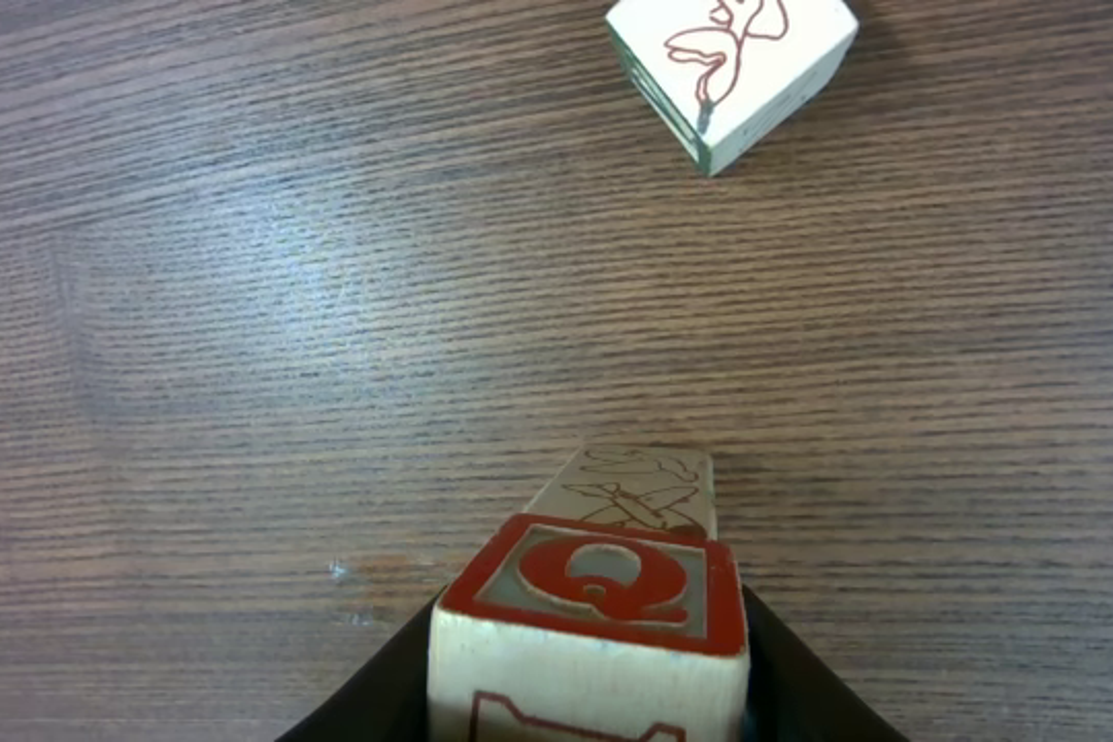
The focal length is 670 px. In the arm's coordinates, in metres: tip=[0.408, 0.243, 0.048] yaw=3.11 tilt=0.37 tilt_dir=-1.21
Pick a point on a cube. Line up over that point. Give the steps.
Cube: at (588, 619)
Going straight down, the gripper lands at: (596, 614)
Gap right in the image: about 0.004 m
Gap up in the image: about 0.012 m
Image right, in the arm's axes = (cos(yaw), sin(yaw)) = (cos(3.11), sin(3.11)) = (-1.000, 0.032)
Image up, in the arm's axes = (-sin(yaw), cos(yaw)) = (-0.032, -1.000)
Move = gap right * image right + gap up * image up = 0.004 * (-1.000, 0.032) + 0.012 * (-0.032, -1.000) = (-0.004, -0.012) m
New position = tip + move = (0.408, 0.243) + (-0.004, -0.012) = (0.404, 0.231) m
Distance to move = sqrt((-0.004)^2 + (-0.012)^2) = 0.013 m
Lined up already (within 0.02 m)? 0.013 < 0.02, so yes
